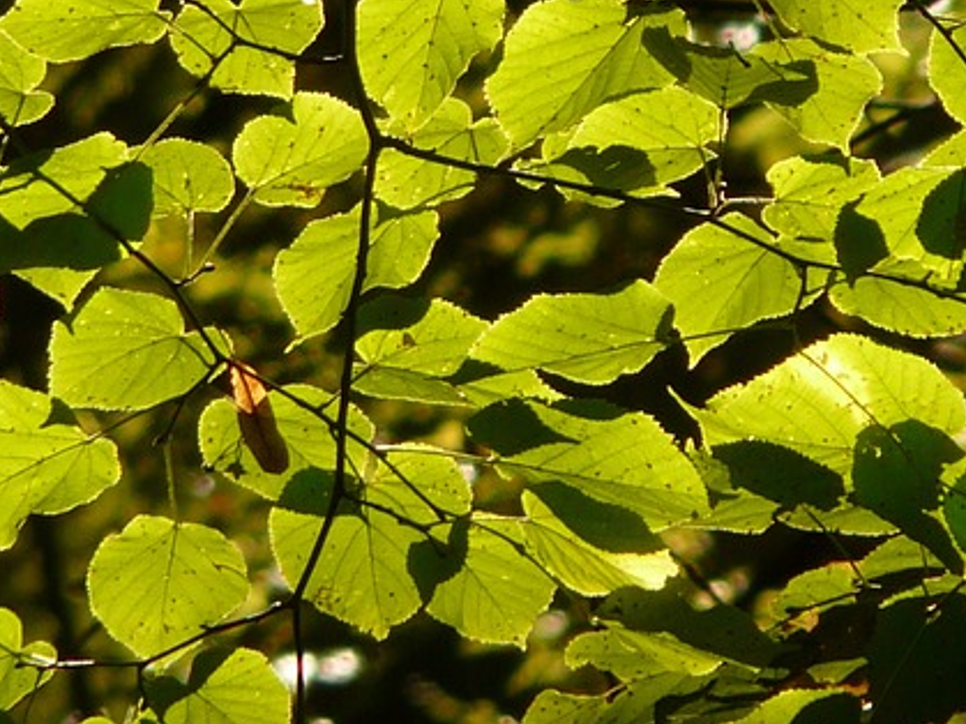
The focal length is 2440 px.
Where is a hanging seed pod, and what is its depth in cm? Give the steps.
Position in the image: (257, 418)
Opposite edges: (234, 360), (277, 471)
Size in the image = √((277 - 234)² + (471 - 360)²) = 119 px
Real size ≈ 3.8 cm
Depth = focal length · real size / size in the image = 2440 · 3.8 / 119 = 77.9 cm
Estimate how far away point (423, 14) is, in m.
0.80
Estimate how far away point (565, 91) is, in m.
0.77
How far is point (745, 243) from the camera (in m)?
0.77
